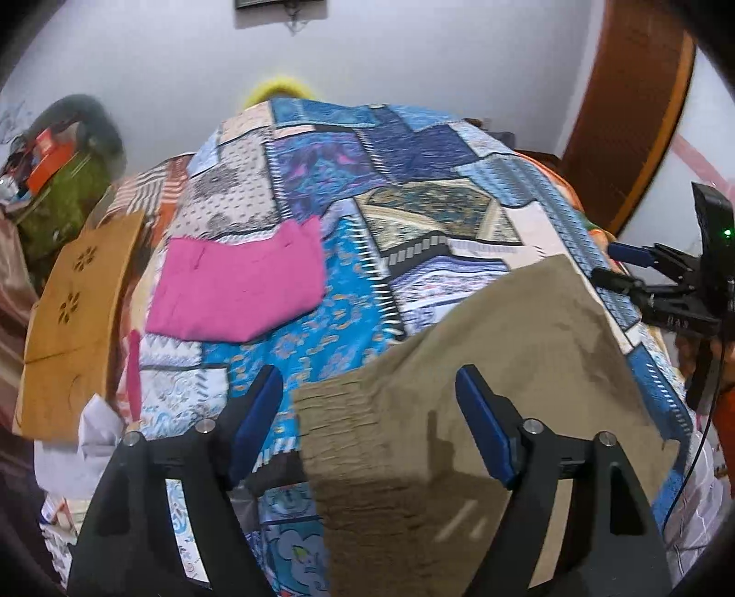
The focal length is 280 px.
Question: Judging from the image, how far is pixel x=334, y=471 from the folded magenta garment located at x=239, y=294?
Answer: 10.1 in.

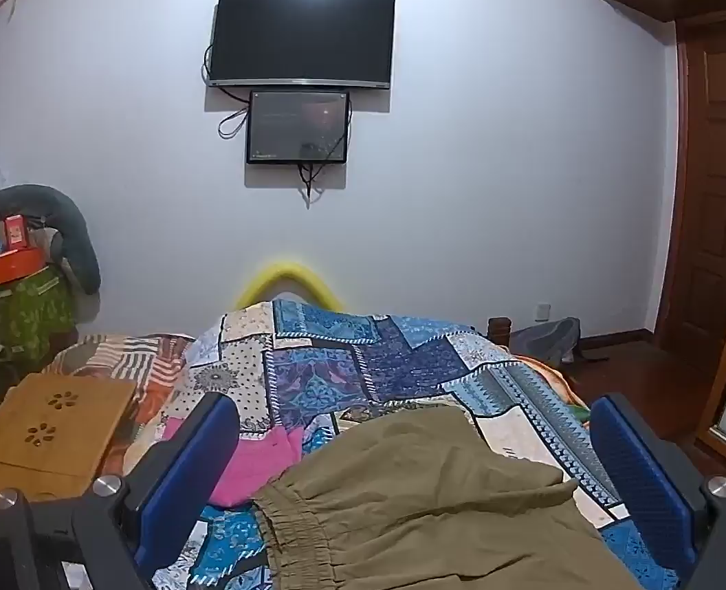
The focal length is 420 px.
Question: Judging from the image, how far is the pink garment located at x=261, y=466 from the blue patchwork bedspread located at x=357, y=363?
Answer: 14.3 in.

